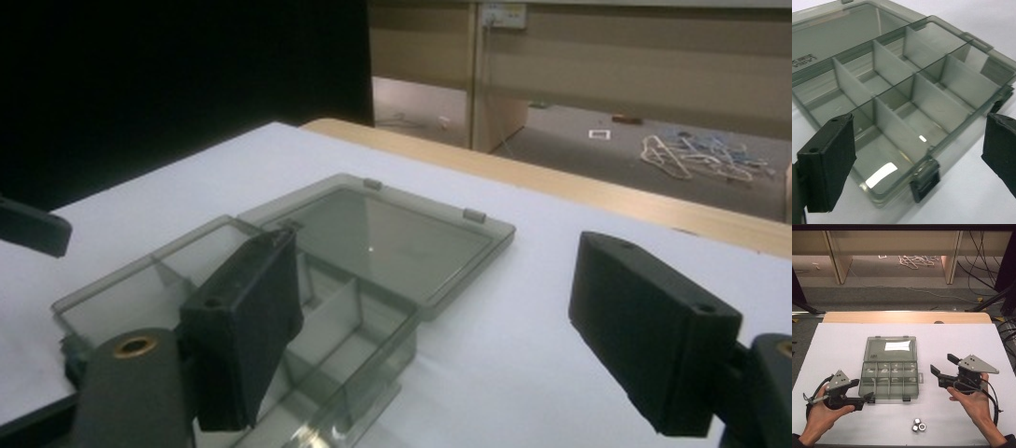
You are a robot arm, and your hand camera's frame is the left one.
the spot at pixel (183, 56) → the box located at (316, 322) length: 77.9cm.
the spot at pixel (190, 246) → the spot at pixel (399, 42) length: 166.1cm.
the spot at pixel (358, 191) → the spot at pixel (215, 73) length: 63.0cm.
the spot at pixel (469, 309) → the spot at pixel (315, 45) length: 100.6cm.
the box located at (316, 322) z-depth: 24.7cm.
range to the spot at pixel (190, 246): 32.2cm.
